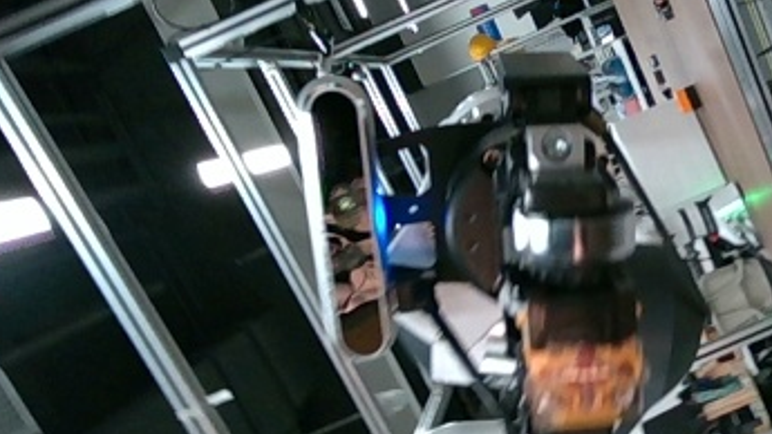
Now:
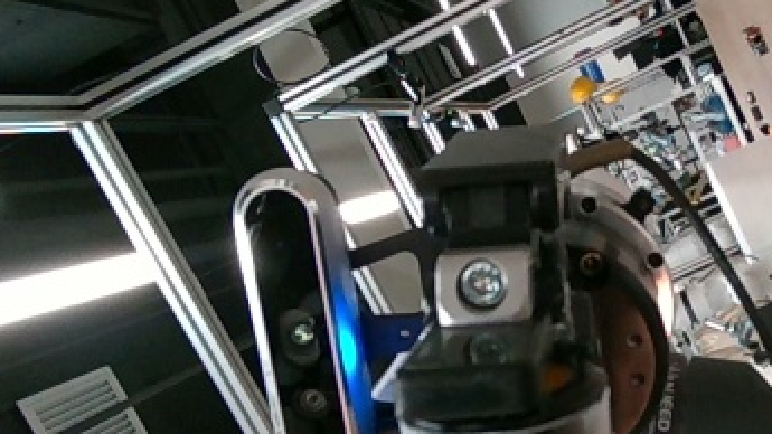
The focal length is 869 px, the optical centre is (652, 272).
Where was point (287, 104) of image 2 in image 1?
[187, 50]
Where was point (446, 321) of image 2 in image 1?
moved
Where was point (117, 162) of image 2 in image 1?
[17, 102]
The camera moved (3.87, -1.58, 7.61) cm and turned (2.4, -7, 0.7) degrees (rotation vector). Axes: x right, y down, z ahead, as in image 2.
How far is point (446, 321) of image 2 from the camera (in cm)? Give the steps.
Match in image 1: it moved, so can't triangulate
Depth by eye ≈ 24.0 cm
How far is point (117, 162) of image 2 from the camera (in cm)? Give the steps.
Match in image 1: (17, 102)
Lens distortion: too large to triangulate
Depth by eye ≈ 135.4 cm
